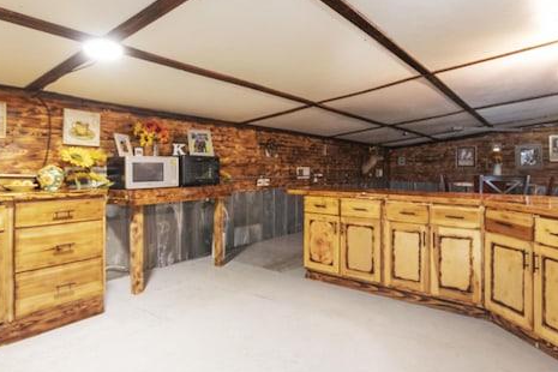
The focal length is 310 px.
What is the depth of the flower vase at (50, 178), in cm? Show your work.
Endpoints: (36, 177), (64, 177)
True size ≈ 25.7 cm
Size in pixels = 64 - 36 = 28 px
Distance from the camera = focal length * true size / size in pixels = 310 * 25.7 / 28 = 284.5 cm
